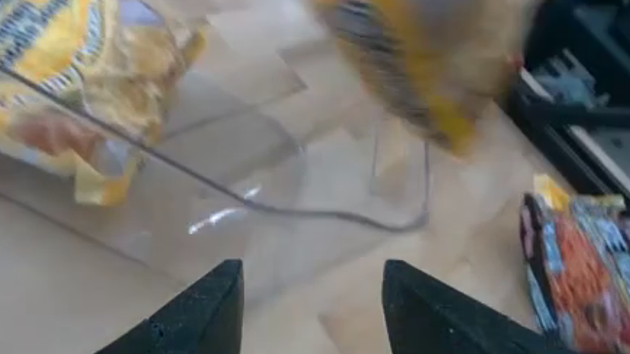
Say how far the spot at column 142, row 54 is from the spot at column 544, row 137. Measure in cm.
It comes to 47.7 cm.
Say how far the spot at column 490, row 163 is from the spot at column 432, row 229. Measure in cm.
It comes to 15.2 cm.
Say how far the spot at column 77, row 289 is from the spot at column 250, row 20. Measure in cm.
It comes to 26.8 cm.
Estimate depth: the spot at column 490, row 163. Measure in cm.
Looks like 48.3 cm.
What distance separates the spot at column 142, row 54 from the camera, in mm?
Close to 239 mm.
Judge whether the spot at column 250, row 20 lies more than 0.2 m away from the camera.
Yes
